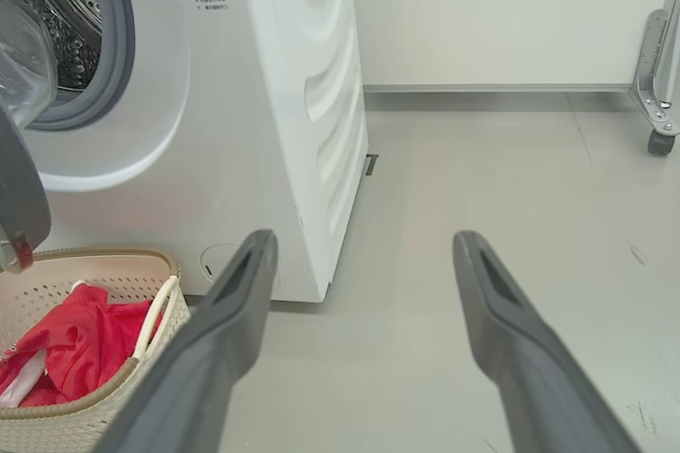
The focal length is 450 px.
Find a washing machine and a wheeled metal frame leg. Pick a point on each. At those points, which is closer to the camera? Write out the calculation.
Washing machine: pixel (108, 12), depth: about 40.9 cm
Wheeled metal frame leg: pixel (642, 92), depth: about 86.8 cm
Compare the depths: 40.9 < 86.8
Answer: washing machine
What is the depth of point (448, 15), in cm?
85.4
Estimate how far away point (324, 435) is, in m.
0.490
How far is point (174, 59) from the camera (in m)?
0.428
